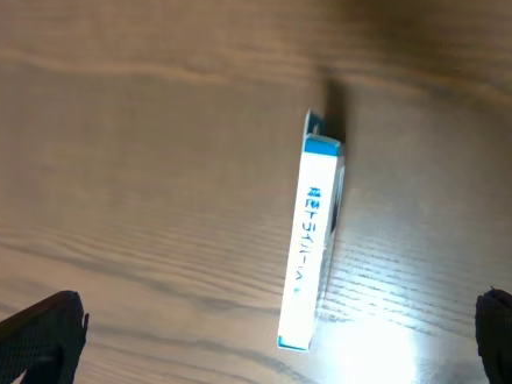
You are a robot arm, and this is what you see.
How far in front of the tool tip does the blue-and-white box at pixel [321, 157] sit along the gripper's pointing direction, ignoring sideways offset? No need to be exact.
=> 14 cm or so.
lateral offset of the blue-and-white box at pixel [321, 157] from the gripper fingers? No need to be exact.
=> 2 cm to the right, more or less.
